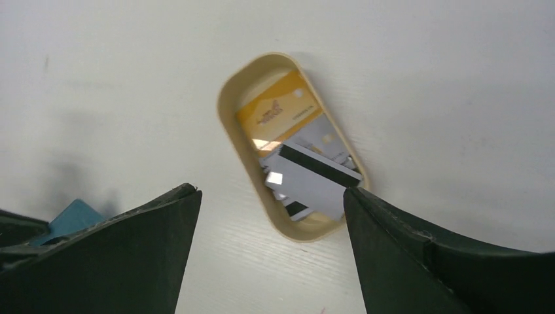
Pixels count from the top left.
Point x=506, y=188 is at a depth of 9.8 in.
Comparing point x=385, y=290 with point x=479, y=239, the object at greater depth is point x=479, y=239.
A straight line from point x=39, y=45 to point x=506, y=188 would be 27.2 in long.
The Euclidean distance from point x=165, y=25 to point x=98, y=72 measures 5.4 in.
